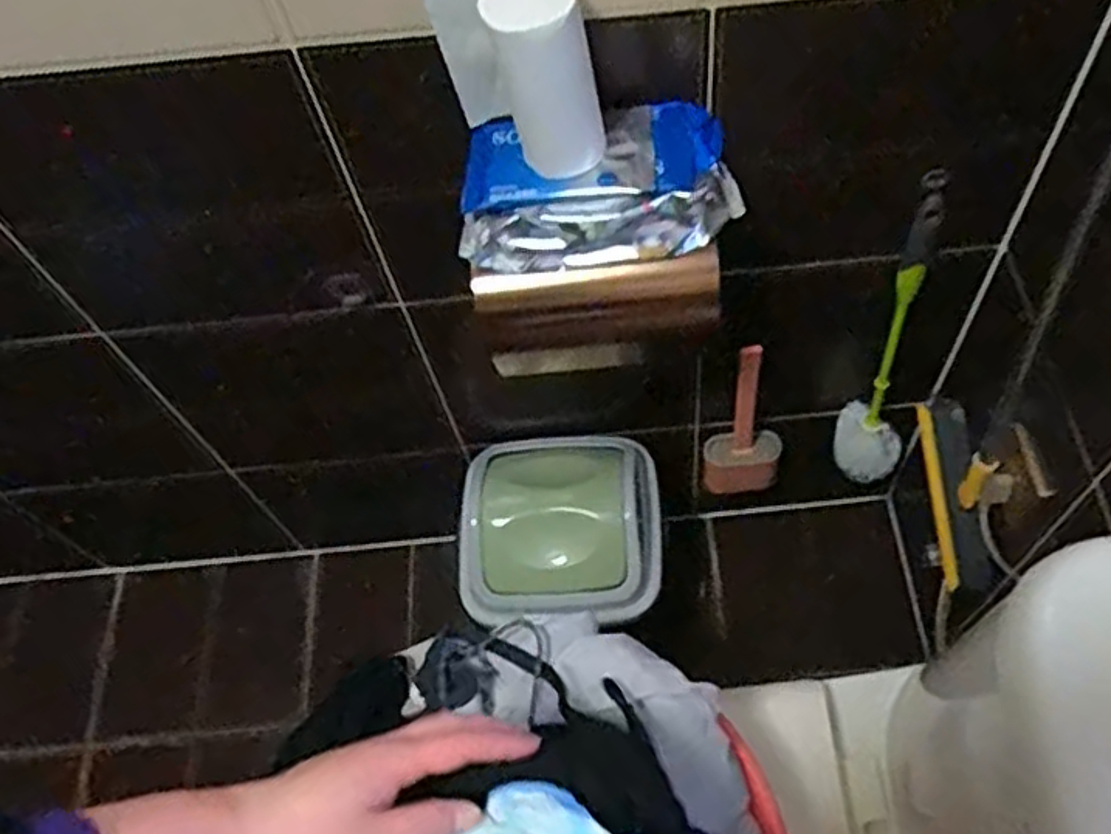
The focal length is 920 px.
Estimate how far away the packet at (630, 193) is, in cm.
71.7
